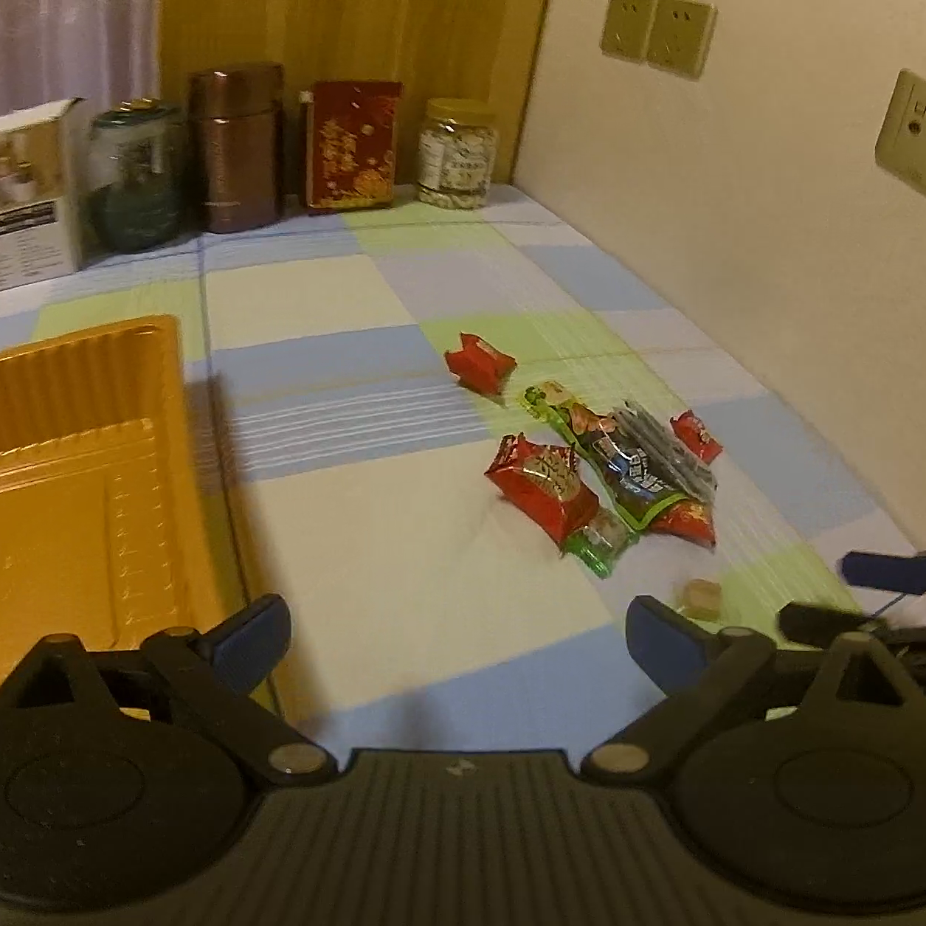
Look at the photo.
1. Imagine showing someone this image flipped left-to-right; which object would they see farther right, the brown canister @ column 234, row 105 or the red snack packet @ column 475, row 364?
the brown canister
2. If a person looks straight into the lens, is the brown canister @ column 234, row 105 on their left side relative to the red snack packet @ column 475, row 364?
no
3. Suppose the red snack packet @ column 475, row 364 gets the label 'smaller item' and the brown canister @ column 234, row 105 gets 'larger item'. Is that labeling mistaken?
no
